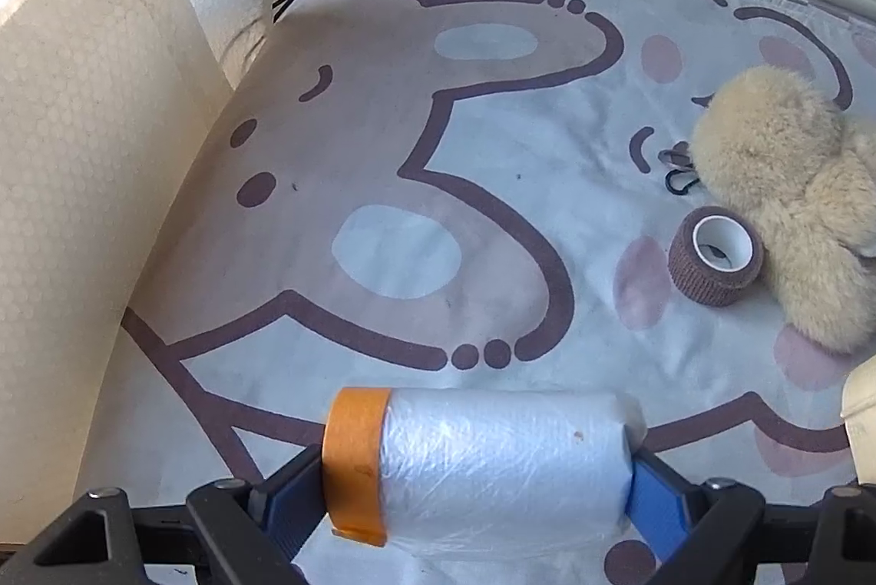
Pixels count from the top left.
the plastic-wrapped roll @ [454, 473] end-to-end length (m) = 0.073
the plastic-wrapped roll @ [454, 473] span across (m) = 0.042
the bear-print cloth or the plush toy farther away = bear-print cloth
